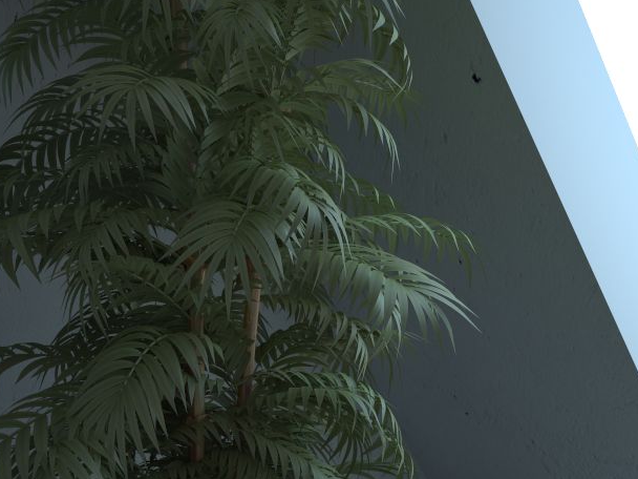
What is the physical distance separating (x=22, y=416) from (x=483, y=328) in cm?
151

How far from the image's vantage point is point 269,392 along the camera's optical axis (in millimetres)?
1575

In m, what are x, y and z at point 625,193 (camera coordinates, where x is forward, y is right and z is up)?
(2.21, 0.74, 0.11)

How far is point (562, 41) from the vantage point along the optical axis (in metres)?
2.09

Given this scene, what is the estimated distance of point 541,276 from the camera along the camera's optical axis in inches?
88.5

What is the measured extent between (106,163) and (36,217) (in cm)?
15

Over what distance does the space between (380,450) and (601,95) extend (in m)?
1.52

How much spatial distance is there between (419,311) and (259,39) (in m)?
0.52

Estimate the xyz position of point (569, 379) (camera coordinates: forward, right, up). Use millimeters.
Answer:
(2406, 662, -370)

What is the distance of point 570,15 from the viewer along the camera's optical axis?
2.12m

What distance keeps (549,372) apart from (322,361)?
0.90m

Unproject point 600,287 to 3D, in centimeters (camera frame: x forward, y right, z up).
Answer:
(213, 66, -11)

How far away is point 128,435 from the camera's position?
4.82 feet

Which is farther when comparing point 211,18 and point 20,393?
point 20,393

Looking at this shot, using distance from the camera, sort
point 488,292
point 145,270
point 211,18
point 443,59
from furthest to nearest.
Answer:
point 488,292 → point 443,59 → point 145,270 → point 211,18

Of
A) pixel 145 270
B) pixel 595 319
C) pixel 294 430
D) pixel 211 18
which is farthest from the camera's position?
pixel 595 319

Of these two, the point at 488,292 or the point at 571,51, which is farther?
the point at 488,292

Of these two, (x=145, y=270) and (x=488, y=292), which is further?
(x=488, y=292)

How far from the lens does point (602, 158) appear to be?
2.16m

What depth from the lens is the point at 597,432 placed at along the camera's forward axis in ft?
8.05

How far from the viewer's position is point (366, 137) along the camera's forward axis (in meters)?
2.40

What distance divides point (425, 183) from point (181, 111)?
1241 millimetres

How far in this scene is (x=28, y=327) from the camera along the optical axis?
2476 mm
